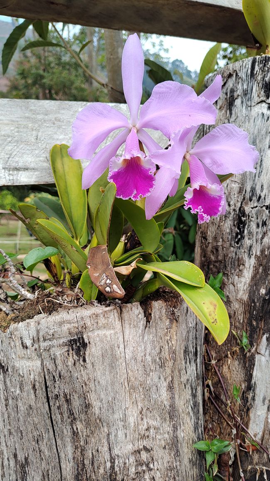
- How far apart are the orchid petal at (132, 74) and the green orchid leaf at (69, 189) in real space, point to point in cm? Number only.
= 19.2
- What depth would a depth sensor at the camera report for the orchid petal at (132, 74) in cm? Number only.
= 42.9
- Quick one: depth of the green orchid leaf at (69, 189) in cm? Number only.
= 55.9
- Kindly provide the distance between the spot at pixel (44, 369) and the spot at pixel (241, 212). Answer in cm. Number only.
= 34.2
